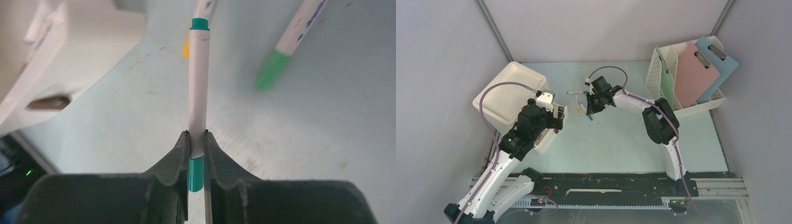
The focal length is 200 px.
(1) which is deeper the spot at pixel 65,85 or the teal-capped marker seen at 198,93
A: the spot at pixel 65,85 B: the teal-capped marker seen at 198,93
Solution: A
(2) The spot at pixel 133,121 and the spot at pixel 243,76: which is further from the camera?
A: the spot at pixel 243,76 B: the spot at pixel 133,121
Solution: B
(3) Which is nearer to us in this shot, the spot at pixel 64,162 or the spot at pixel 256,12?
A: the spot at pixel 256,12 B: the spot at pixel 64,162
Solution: A
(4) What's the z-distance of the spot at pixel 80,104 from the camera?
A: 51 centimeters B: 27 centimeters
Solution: B
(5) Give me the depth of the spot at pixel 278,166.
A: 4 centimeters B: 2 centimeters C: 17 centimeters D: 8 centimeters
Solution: C
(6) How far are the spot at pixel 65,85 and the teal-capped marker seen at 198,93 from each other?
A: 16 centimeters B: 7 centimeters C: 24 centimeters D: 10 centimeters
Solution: A
